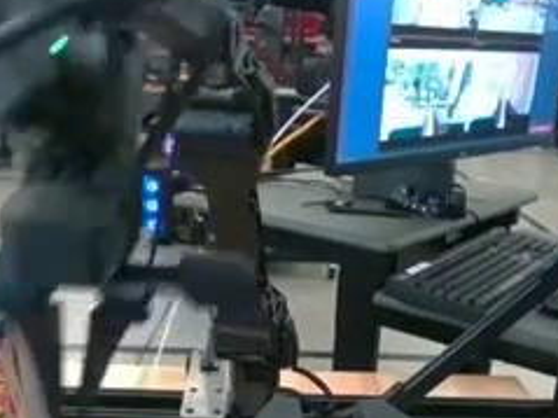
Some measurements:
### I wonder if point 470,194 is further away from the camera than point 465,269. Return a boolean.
true

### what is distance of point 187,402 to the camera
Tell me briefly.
Approximately 711 mm.

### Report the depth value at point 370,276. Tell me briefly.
I'd estimate 1043 mm.

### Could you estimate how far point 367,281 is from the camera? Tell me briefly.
1045 mm.

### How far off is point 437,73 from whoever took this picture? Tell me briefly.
Close to 1021 mm.

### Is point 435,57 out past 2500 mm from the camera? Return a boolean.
false

